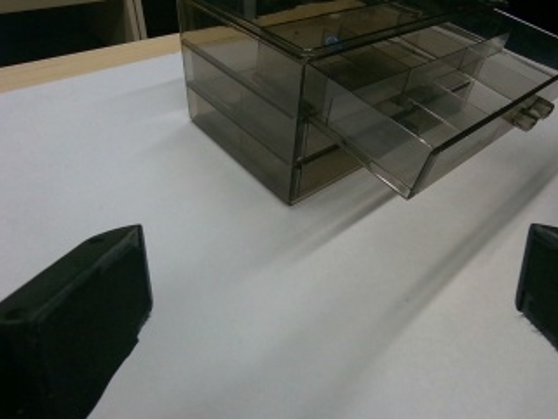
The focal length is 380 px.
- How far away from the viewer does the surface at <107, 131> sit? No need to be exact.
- Around 32 cm.
